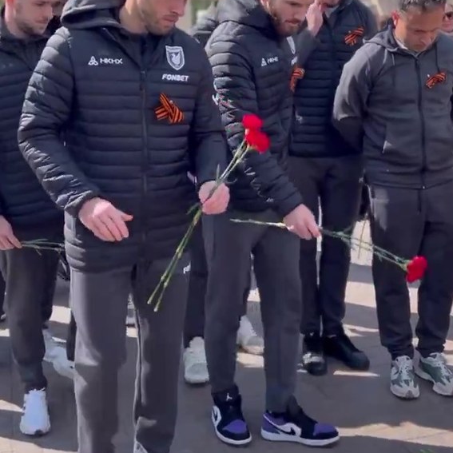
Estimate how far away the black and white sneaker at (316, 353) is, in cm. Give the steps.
Edge pixels: (314, 334), (314, 376)
Physical span across the line of sight ≈ 20.8 cm
Apparent span = 376 - 334 = 42 px
Focal length ≈ 760 px
Depth = focal length × physical span / apparent span = 760 × 20.8 / 42 = 376.4 cm
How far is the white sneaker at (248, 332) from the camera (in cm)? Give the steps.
Edge pixels: (240, 320), (262, 355)
Physical span across the line of sight ≈ 22.5 cm
Apparent span = √((262 - 240)² + (355 - 320)²) = 41 px
Depth = focal length × physical span / apparent span = 760 × 22.5 / 41 = 417.1 cm
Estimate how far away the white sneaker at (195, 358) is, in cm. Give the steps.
Edge pixels: (194, 337), (201, 385)
Physical span across the line of sight ≈ 23.7 cm
Apparent span = √((201 - 194)² + (385 - 337)²) = 49 px
Depth = focal length × physical span / apparent span = 760 × 23.7 / 49 = 367.6 cm
